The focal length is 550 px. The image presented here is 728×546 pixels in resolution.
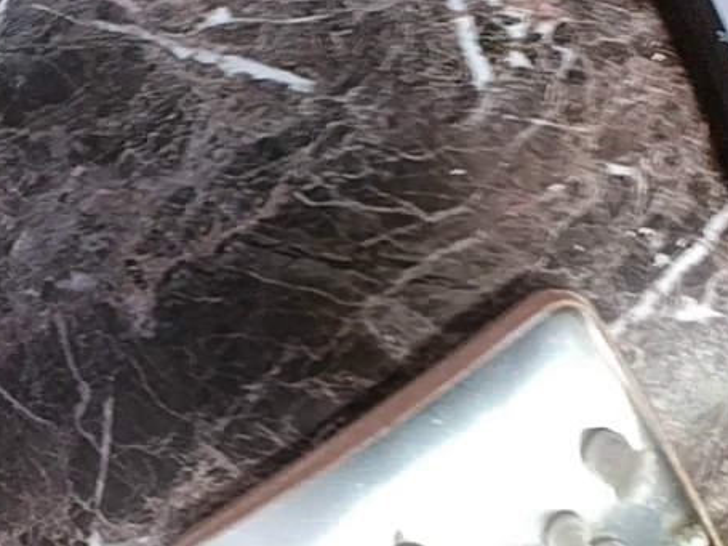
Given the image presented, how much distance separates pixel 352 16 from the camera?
0.165 metres

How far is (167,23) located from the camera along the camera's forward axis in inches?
6.54

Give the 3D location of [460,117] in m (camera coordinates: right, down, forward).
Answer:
(0.030, -0.049, 0.166)

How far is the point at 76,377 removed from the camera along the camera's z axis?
17.1 centimetres

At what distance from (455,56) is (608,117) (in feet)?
0.179

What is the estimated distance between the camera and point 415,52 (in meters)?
0.165

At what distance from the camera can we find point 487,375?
0.166m

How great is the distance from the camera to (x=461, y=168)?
16.7 cm

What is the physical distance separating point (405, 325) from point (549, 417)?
0.056 metres

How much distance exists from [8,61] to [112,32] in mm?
46

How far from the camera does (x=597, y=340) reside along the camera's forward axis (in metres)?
0.162

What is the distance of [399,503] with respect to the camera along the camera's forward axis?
0.168m

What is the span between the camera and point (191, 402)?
0.171m

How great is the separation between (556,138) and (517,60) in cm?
2.9

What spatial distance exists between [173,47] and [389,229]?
0.095 meters

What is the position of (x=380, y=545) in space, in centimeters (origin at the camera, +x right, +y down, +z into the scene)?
(0.5, 9.1, 16.9)

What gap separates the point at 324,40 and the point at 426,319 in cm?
9.4

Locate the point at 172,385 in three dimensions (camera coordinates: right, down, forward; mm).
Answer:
(-63, 36, 170)
